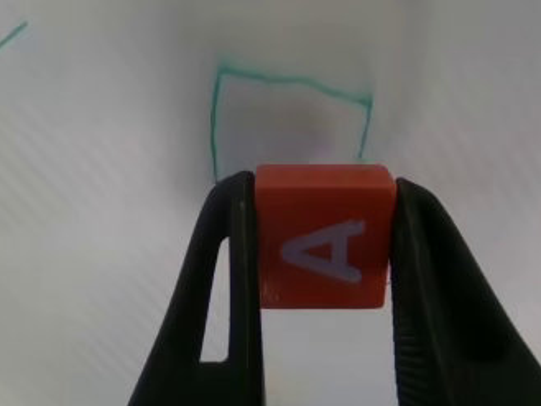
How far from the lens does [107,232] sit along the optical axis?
0.153 m

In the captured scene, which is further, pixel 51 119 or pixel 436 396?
pixel 51 119

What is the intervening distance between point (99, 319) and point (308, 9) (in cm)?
11.0

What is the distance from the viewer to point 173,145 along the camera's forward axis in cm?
14.3

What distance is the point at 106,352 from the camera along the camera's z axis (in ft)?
0.555

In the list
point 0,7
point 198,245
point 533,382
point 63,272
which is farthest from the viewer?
point 63,272

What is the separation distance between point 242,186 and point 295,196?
1.1 cm

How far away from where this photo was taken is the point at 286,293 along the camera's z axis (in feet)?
0.391

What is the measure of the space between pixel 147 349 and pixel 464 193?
108 mm

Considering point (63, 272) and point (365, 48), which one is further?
point (63, 272)

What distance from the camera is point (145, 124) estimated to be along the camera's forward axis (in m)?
0.141

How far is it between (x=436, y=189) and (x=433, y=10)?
0.154 feet

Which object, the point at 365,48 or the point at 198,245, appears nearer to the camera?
the point at 198,245

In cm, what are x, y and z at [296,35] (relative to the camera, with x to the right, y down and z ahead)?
(0.7, -4.1, 13.2)

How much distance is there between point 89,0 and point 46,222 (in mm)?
62

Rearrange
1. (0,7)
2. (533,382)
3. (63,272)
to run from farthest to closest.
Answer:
(63,272), (0,7), (533,382)

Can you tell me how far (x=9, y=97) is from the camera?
13.8 cm

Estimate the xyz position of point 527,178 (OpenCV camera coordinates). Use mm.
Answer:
(71, -7, 145)

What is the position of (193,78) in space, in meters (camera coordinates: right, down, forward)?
(-0.020, -0.032, 0.136)

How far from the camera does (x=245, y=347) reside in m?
0.082

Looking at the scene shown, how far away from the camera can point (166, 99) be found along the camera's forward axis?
13.8 centimetres

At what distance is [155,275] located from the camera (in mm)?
158

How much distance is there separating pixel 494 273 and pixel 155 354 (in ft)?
0.372
